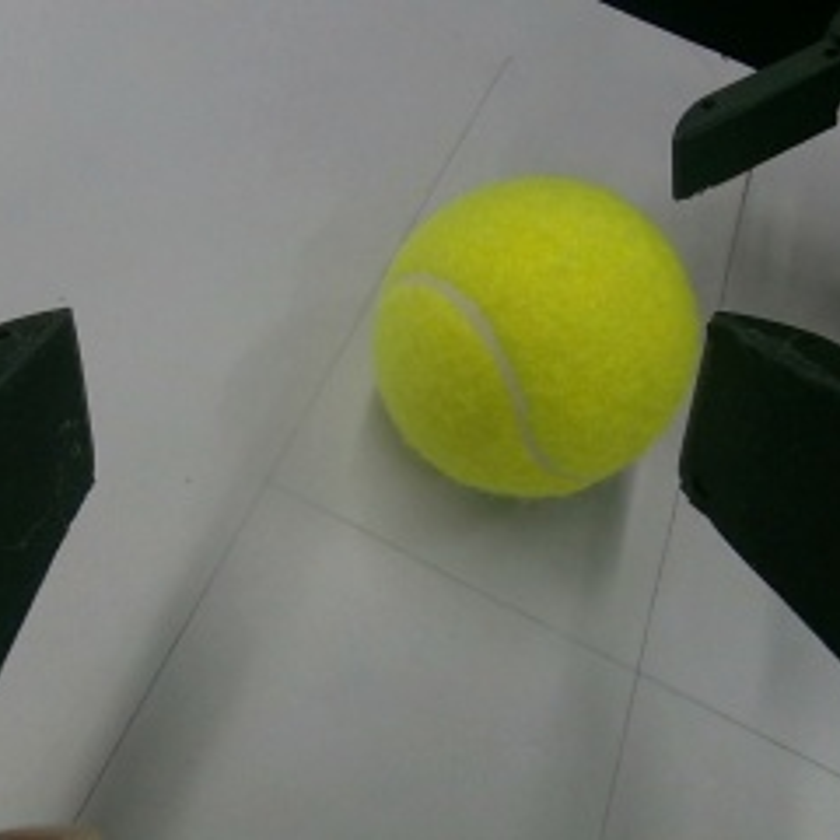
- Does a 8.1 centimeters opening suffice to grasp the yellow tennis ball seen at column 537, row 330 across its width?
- Yes
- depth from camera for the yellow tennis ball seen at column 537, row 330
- Approx. 0.132 meters
